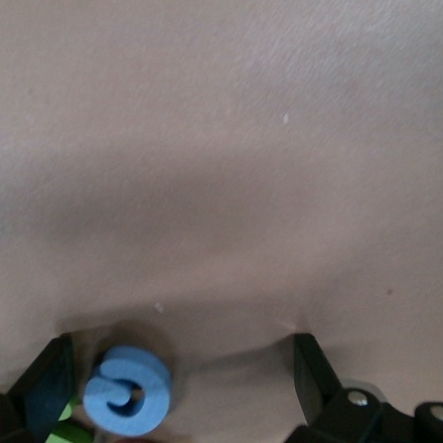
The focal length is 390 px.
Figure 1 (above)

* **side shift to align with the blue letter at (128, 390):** Left by 2 cm.
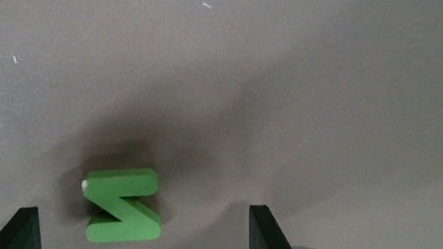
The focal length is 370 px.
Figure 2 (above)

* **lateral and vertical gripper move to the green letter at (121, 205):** Left by 1 cm, up by 1 cm.
